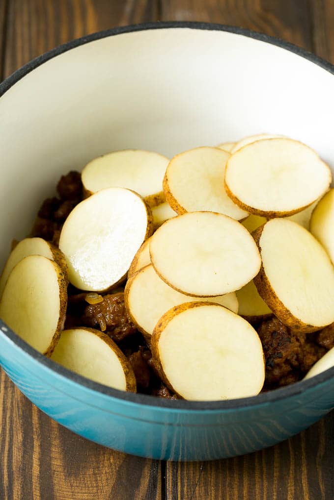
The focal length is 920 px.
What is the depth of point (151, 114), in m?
0.651
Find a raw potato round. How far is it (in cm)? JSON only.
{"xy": [208, 353], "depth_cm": 50.0}
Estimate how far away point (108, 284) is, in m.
0.554
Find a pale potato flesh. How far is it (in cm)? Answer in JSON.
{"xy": [160, 298], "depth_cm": 52.8}
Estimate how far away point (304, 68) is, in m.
0.595
